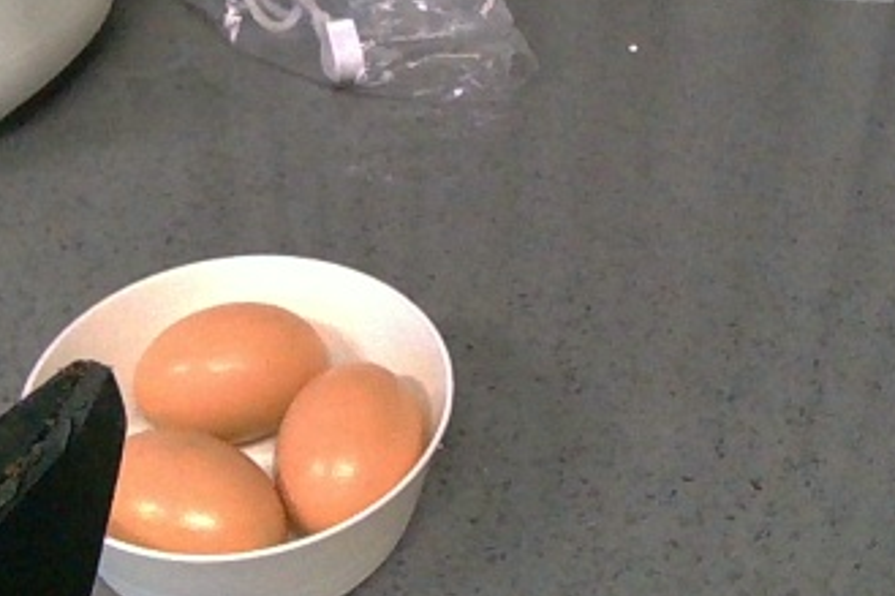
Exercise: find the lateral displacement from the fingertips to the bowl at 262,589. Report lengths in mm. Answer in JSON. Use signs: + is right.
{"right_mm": -55}
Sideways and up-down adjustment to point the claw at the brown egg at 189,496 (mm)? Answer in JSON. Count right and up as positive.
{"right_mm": -75, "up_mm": -141}
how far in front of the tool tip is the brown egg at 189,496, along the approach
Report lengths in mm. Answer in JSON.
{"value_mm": 116}
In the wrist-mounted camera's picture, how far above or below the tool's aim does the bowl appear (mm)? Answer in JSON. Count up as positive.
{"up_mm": -155}
